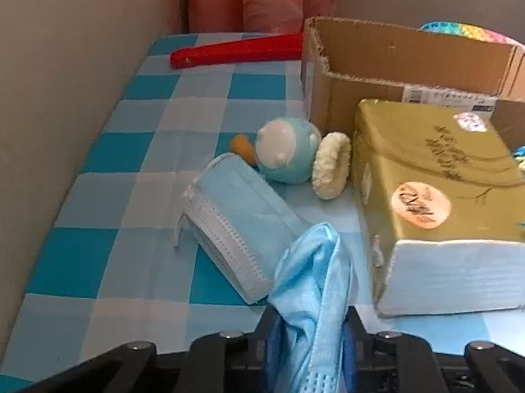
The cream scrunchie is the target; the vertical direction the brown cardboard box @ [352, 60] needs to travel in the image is down.
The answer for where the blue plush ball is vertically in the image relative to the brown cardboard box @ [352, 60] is down.
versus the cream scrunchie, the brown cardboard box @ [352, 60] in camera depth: farther
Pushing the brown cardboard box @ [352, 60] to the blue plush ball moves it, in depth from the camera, closer
